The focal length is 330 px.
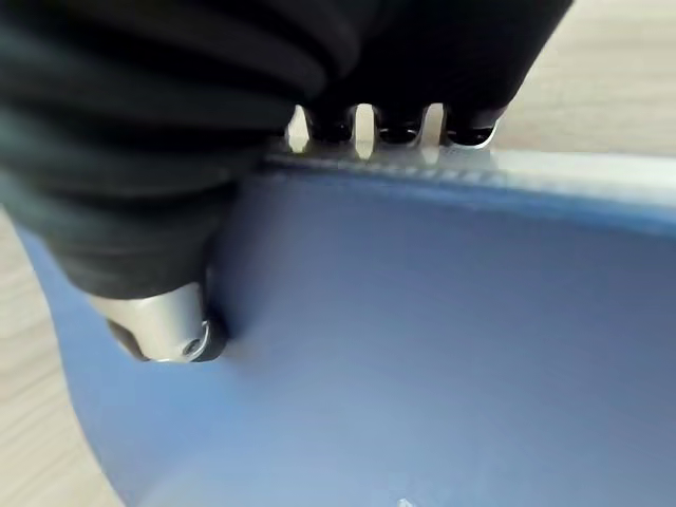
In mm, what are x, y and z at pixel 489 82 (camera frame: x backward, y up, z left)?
(-70, 39, -35)

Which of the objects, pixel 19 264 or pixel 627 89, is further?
pixel 19 264

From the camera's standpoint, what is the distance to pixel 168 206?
3.07 inches

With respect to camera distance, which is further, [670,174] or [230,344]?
[230,344]

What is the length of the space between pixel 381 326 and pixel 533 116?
0.374 ft

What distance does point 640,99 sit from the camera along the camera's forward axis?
0.12m

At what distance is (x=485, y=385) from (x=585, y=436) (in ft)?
0.08

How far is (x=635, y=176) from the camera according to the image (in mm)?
66

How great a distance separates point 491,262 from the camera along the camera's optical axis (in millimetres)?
78

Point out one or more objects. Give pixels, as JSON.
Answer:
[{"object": "blue folder", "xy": [444, 350]}]

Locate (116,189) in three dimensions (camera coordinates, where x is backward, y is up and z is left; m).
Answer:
(-0.068, 0.016, 0.041)

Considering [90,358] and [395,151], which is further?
[90,358]

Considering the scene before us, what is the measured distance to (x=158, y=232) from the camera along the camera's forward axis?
8.0cm

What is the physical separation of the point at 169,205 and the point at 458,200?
0.07 metres

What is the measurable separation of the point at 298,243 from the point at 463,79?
57mm

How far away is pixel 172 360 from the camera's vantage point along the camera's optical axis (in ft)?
0.36

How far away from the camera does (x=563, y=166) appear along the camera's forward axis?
78 mm

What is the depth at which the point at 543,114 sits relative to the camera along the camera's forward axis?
13.7 cm
